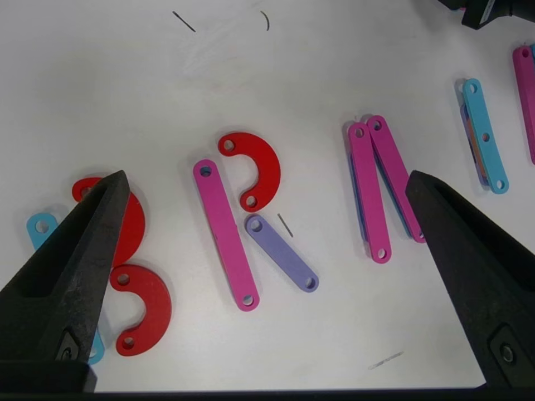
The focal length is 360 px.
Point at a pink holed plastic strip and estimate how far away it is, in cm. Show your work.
Pixel: (219, 216)
Edge pixels: (201, 160), (250, 310)
Size in pixels = √((250 - 201)² + (310 - 160)²) = 158 px
Actual size ≈ 13.2 cm
Distance = focal length · actual size / size in pixels = 360 · 13.2 / 158 = 30.1 cm
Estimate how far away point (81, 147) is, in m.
0.28
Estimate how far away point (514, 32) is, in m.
0.38
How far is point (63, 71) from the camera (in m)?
0.28
